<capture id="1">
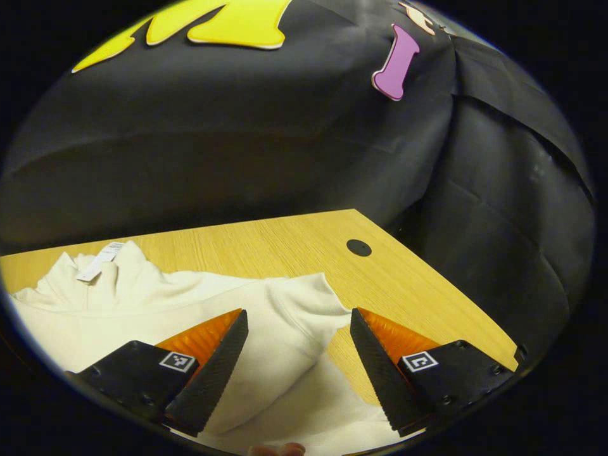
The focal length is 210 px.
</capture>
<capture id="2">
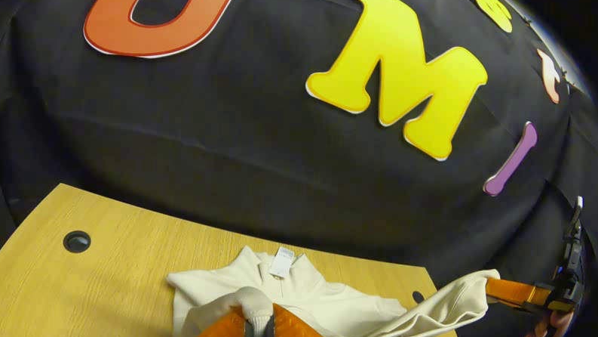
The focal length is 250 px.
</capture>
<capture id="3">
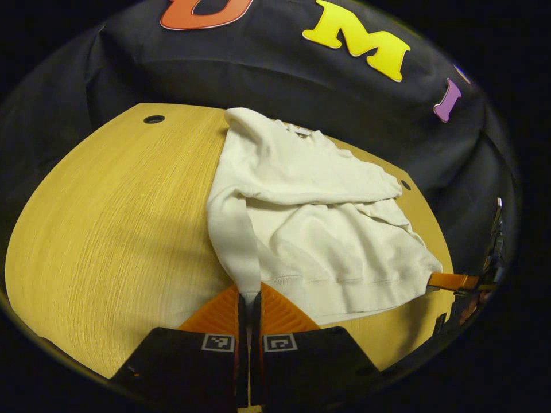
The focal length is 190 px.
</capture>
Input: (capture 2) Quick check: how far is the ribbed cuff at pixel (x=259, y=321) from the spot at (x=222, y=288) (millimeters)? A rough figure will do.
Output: 271
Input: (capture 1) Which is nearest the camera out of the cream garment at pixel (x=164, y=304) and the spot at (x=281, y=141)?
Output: cream garment at pixel (x=164, y=304)
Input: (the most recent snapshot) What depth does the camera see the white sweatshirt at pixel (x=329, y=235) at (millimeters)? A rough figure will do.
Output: 237
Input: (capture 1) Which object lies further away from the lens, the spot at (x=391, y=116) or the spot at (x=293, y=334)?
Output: spot at (x=391, y=116)
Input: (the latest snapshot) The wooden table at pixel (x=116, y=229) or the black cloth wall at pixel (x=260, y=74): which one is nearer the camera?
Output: wooden table
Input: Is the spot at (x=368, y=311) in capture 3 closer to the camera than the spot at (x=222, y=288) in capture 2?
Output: yes
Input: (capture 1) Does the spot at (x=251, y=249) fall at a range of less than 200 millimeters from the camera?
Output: no
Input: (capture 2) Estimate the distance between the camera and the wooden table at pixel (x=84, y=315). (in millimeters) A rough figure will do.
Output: 166
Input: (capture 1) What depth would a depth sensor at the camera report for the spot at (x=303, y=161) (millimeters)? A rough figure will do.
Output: 384
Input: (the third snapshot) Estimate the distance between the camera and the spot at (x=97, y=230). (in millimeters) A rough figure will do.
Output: 142
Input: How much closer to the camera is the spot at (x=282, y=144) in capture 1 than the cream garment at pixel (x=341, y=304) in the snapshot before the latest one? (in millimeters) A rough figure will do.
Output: 82
